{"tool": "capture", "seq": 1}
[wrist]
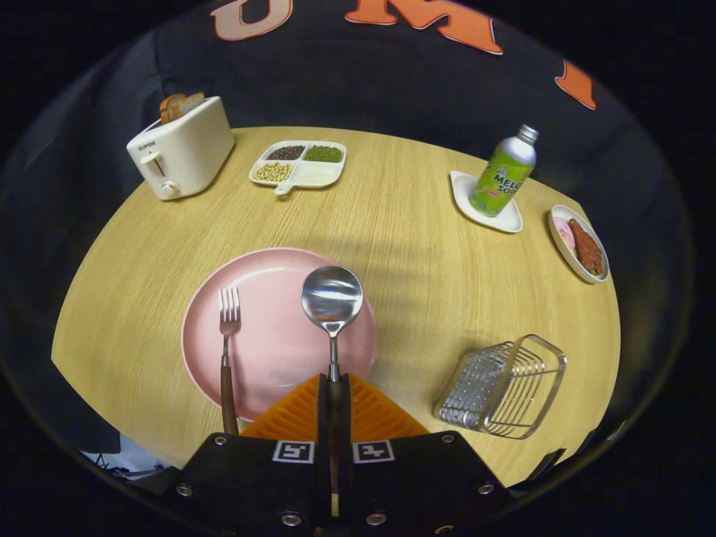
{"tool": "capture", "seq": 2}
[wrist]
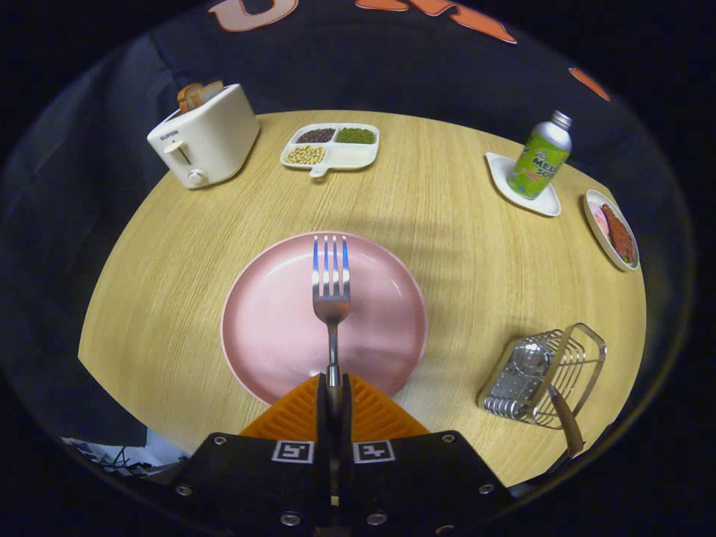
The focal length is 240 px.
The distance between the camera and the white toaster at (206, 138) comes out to ten inches.
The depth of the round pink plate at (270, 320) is nine inches.
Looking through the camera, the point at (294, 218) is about twelve inches away.
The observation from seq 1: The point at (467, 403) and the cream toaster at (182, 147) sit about twenty inches from each other.
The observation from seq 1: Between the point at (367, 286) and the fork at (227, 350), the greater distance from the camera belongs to the point at (367, 286).
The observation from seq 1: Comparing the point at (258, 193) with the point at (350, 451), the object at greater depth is the point at (258, 193).
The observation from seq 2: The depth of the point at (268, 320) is nine inches.
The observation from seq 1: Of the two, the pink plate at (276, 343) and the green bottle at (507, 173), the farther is the green bottle.
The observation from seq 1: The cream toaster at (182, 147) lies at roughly ten inches from the camera.
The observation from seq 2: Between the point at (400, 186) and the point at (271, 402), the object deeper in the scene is the point at (400, 186).
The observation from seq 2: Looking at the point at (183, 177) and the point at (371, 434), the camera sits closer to the point at (371, 434).
